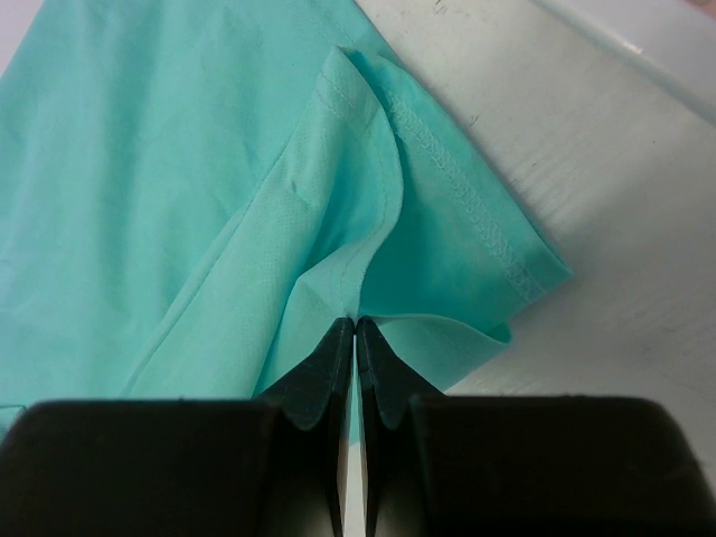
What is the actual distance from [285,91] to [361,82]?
4.4 centimetres

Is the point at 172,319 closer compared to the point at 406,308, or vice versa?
the point at 406,308

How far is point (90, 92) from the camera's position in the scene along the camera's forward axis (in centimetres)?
25.1

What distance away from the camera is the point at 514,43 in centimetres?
14.8

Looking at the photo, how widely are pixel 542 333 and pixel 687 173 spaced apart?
6.6cm

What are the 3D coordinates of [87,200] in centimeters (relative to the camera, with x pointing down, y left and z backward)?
(-4.0, 16.0, -26.1)

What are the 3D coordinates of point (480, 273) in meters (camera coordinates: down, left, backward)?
(0.002, -0.046, -0.162)

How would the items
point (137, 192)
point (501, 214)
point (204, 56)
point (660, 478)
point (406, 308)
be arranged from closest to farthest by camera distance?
point (660, 478), point (501, 214), point (406, 308), point (204, 56), point (137, 192)

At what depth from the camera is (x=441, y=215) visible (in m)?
0.167

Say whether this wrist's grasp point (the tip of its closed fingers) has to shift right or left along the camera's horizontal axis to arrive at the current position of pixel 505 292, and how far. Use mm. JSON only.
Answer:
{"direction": "right", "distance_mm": 57}

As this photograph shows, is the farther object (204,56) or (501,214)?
(204,56)

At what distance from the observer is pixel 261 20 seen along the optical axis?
198mm

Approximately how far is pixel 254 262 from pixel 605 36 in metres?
0.158

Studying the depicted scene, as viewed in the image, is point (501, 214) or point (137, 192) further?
point (137, 192)

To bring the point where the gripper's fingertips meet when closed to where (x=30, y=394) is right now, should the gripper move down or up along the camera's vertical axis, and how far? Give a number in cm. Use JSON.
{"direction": "down", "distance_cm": 6.9}

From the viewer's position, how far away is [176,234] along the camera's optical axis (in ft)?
0.775

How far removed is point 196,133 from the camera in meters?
0.223

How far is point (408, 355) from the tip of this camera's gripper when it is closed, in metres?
0.038

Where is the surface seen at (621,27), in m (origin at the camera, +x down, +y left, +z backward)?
(-0.073, -0.081, -0.133)

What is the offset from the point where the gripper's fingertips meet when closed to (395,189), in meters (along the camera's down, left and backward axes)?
(-0.049, -0.018, -0.022)

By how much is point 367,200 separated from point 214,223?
8.7 cm

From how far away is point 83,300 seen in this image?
0.892 feet

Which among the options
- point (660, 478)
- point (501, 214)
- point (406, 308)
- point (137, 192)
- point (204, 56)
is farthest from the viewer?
point (137, 192)

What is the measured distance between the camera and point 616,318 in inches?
5.64

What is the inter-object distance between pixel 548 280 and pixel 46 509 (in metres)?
0.150

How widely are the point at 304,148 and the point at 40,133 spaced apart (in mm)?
208

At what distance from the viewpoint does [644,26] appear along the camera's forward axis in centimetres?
13.0
